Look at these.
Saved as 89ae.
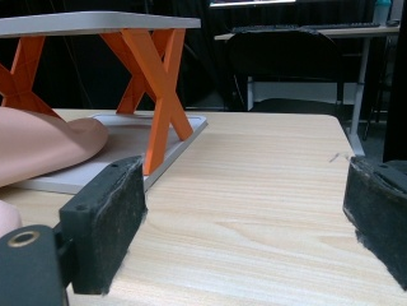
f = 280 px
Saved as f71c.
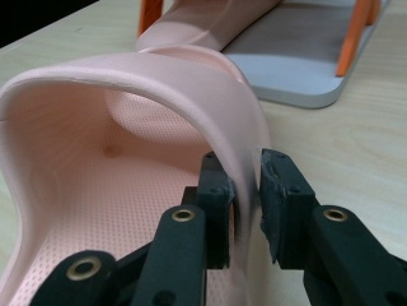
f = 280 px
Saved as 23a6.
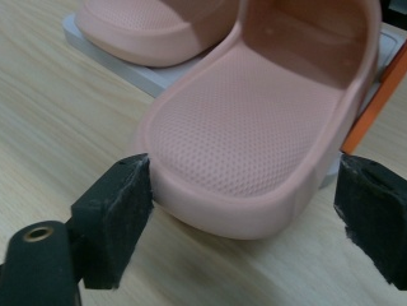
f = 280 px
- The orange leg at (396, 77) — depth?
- about 14.6 cm
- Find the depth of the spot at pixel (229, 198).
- about 11.1 cm
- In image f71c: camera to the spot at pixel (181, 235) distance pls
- about 6.2 cm
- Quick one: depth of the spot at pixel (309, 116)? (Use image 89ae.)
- about 50.3 cm
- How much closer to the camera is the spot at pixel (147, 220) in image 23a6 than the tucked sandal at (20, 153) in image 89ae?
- 21.2 cm
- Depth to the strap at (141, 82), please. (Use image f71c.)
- about 8.4 cm
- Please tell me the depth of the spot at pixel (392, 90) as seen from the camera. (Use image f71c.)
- about 21.0 cm
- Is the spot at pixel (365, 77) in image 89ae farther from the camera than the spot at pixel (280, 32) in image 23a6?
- yep
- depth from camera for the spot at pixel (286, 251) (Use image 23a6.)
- about 13.1 cm
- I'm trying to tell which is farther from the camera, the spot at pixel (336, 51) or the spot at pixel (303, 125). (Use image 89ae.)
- the spot at pixel (336, 51)
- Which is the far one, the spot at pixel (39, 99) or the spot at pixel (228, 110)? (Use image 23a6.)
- the spot at pixel (39, 99)
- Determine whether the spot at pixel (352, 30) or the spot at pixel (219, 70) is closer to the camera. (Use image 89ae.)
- the spot at pixel (352, 30)
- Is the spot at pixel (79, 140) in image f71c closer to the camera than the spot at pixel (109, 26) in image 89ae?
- yep
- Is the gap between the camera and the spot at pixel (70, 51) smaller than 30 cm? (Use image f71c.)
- nope
